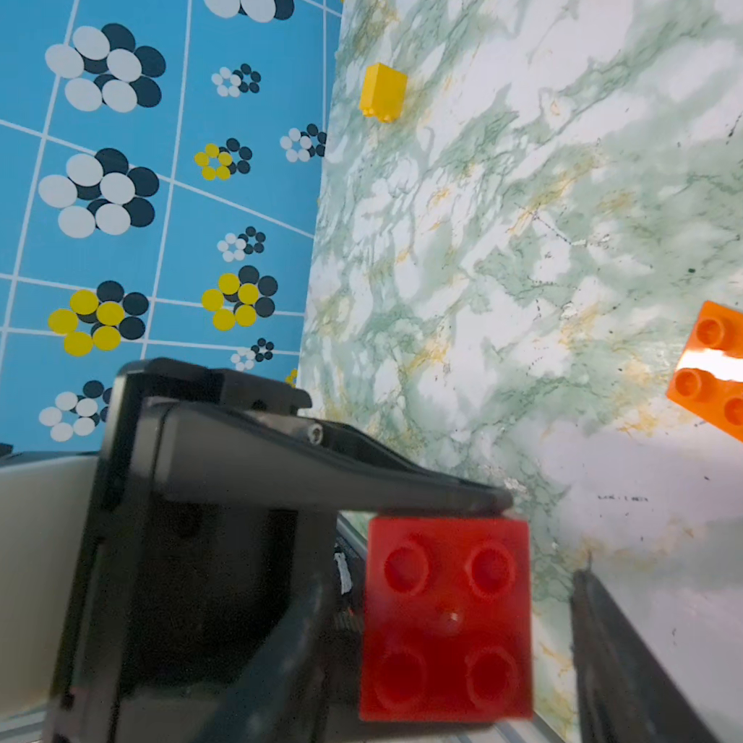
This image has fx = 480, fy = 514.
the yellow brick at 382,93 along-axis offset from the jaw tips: 17.3 in.
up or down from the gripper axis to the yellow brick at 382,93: Up.
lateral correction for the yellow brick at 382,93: Left.
